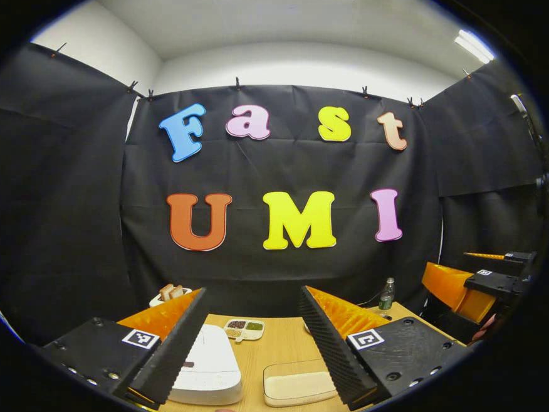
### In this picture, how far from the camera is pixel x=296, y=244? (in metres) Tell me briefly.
About 0.875 m.

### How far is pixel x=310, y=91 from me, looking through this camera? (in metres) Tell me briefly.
Looks like 0.906 m.

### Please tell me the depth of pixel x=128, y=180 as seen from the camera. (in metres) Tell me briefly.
It's 0.772 m away.

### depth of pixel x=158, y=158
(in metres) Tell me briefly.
Estimated at 0.850 m.

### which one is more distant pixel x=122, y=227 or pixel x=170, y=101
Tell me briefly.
Pixel x=170, y=101, I'd say.

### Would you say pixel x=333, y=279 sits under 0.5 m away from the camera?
No

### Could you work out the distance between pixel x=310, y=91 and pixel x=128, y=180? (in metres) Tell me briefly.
Straight line: 1.079 m.

